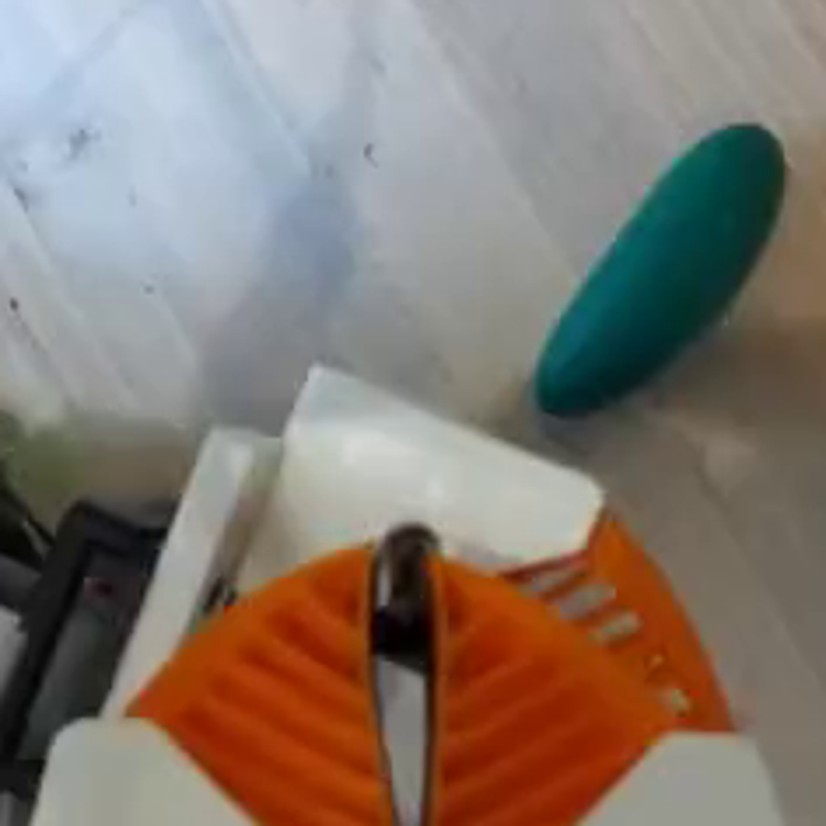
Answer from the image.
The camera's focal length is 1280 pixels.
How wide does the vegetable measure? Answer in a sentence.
Side to side, the width of the vegetable is about 0.035 m.
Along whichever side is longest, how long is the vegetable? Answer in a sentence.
From one end to the other, the vegetable is roughly 0.088 m.
